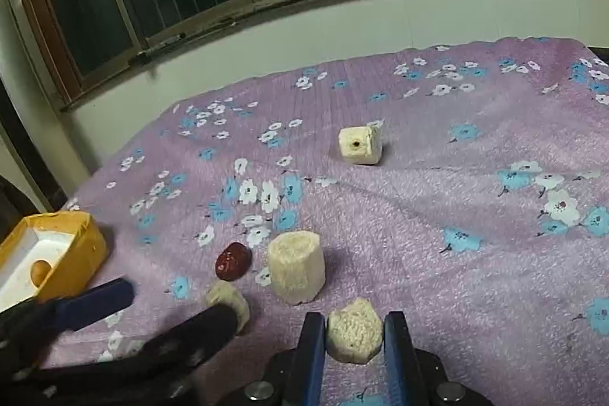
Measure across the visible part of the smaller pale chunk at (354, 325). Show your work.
Actual size ~ 2.1 cm
Endpoints: (354, 299), (354, 363)
Size in pixels = 363 - 299 = 64 px
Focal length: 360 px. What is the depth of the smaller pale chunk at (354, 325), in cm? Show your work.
Depth = focal length * actual size / size in pixels = 360 * 2.1 / 64 = 11.8 cm
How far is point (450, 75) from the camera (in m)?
0.379
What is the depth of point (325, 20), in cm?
104.7
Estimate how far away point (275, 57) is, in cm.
117.1
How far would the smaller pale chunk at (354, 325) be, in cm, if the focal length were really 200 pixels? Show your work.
Depth = focal length * actual size / size in pixels = 200 * 2.1 / 64 = 6.6 cm
